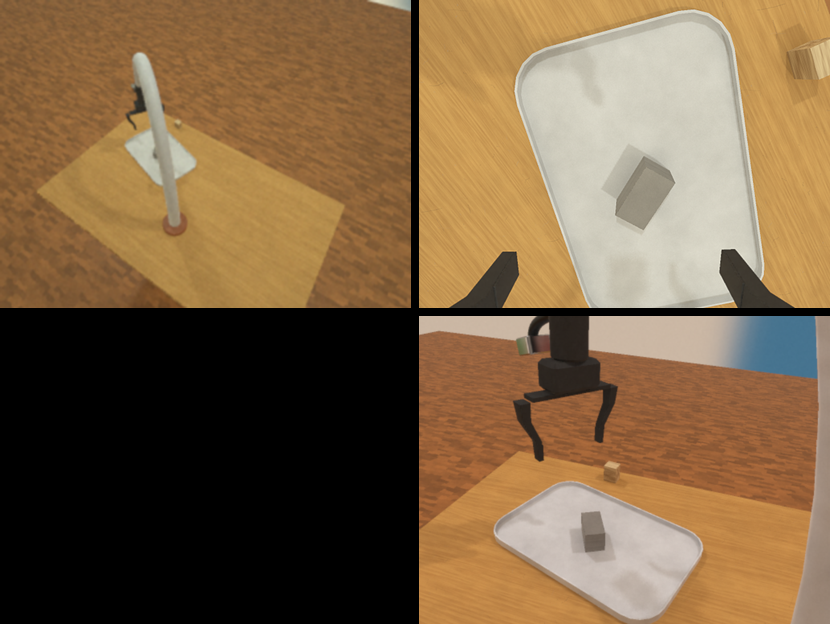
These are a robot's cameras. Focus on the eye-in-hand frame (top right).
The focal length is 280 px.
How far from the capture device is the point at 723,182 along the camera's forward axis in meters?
0.284

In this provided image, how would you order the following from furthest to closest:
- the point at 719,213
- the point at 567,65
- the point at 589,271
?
the point at 589,271 > the point at 719,213 > the point at 567,65

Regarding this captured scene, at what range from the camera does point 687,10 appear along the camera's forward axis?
23.4cm

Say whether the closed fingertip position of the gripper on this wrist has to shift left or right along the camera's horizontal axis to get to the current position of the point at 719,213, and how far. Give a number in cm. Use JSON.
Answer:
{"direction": "right", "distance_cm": 10.2}

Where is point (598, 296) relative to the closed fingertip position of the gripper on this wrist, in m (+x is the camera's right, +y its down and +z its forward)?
(-0.029, 0.115, 0.196)

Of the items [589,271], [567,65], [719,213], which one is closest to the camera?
[567,65]

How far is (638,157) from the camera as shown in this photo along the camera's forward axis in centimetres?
27.8

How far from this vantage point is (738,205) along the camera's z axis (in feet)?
0.955

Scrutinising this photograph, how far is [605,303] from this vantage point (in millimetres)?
326

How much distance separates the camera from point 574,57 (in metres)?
0.253

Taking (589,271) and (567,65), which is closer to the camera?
(567,65)

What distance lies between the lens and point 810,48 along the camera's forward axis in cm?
22.0

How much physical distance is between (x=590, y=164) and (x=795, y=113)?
205 millimetres

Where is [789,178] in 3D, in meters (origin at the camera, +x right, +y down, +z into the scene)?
(0.168, 0.025, 0.286)

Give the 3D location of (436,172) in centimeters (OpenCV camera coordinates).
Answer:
(-19.3, 1.9, 28.7)

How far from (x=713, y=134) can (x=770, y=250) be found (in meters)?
0.152

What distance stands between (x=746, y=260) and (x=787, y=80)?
19.4 cm

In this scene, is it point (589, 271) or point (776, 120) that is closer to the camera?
point (776, 120)

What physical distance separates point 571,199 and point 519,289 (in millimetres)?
135

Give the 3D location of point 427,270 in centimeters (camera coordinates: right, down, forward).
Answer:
(-22.5, 13.3, 31.9)

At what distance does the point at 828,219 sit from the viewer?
298 mm

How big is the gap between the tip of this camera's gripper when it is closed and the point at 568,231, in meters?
0.187

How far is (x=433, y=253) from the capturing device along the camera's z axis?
1.028ft

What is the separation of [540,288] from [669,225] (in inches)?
6.64

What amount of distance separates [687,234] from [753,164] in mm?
101

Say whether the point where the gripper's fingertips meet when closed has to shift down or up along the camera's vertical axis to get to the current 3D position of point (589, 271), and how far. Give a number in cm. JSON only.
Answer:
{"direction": "down", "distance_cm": 8.3}

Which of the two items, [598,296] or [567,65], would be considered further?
[598,296]
